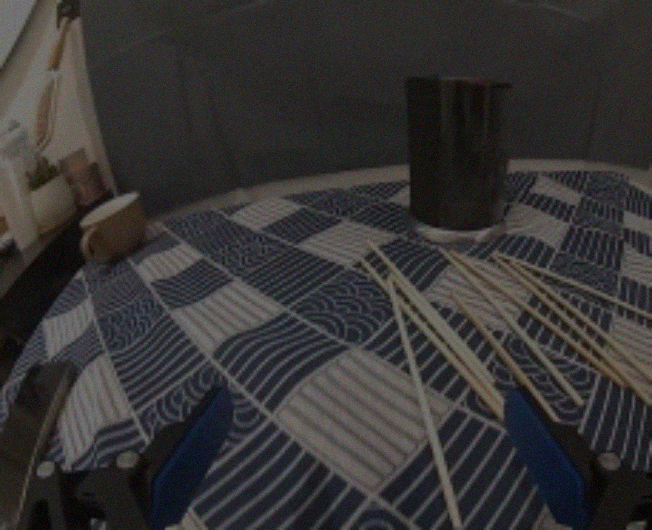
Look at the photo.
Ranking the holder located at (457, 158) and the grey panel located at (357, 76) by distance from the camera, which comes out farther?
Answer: The more distant is the grey panel.
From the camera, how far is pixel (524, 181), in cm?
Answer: About 44.8 cm.
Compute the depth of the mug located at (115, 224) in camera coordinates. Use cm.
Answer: 38.5 cm, roughly.
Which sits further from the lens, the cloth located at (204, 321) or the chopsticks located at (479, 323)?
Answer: The cloth is deeper.
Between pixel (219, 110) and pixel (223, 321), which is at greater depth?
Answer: Pixel (219, 110).
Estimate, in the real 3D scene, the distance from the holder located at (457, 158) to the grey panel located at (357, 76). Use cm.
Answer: About 27.5 cm.
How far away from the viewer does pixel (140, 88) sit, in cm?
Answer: About 44.5 cm from the camera.
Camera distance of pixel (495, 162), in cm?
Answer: About 28.5 cm.
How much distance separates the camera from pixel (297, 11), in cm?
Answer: That's 40.3 cm.
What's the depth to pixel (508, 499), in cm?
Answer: It's roughly 11.4 cm from the lens.
